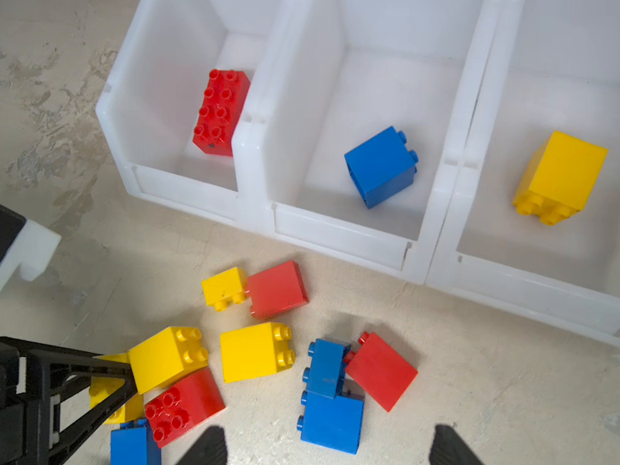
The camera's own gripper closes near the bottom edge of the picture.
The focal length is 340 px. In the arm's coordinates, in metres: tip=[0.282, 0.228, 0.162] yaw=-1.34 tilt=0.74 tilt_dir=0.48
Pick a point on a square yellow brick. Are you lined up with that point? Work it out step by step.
Square yellow brick: at (566, 164)
Going straight down, the gripper lands at: (370, 390)
Gap right in the image ≈ 0.125 m
Gap up in the image ≈ 0.125 m
Image right, in the arm's axes = (cos(yaw), sin(yaw)) = (cos(-1.34), sin(-1.34)) = (0.229, -0.973)
Image up, in the arm's axes = (-sin(yaw), cos(yaw)) = (0.973, 0.229)
Move = gap right * image right + gap up * image up = 0.125 * (0.229, -0.973) + 0.125 * (0.973, 0.229) = (0.150, -0.093) m
Target = tip + move = (0.282, 0.228) + (0.150, -0.093) = (0.432, 0.135) m
Distance to move = sqrt(0.150^2 + (-0.093)^2) = 0.176 m
Lined up (within 0.02 m)? 0.176 >= 0.02, so no
